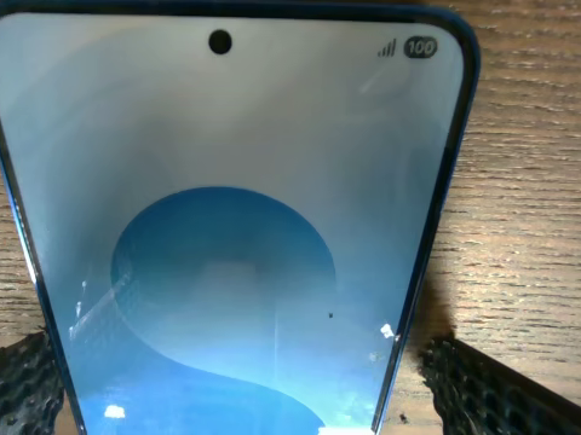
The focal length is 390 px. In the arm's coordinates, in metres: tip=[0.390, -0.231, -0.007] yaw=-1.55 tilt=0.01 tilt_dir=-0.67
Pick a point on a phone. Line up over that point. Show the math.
Phone: pixel (226, 134)
Going straight down, the gripper lands at: (252, 356)
Error right in the picture ≈ -0.004 m
Error up in the picture ≈ 0.056 m
Picture right, in the arm's axes = (cos(yaw), sin(yaw)) = (cos(-1.55), sin(-1.55)) = (0.021, -1.000)
Picture up, in the arm's axes = (-sin(yaw), cos(yaw)) = (1.000, 0.021)
Move = error right × picture right + error up × picture up = -0.004 × (0.021, -1.000) + 0.056 × (1.000, 0.021) = (0.056, 0.005) m
Target = tip + move = (0.390, -0.231) + (0.056, 0.005) = (0.446, -0.226) m
Length of the move = √(0.056² + 0.005²) = 0.056 m
Already lined up (within 0.02 m)? 0.056 ≥ 0.02, so no
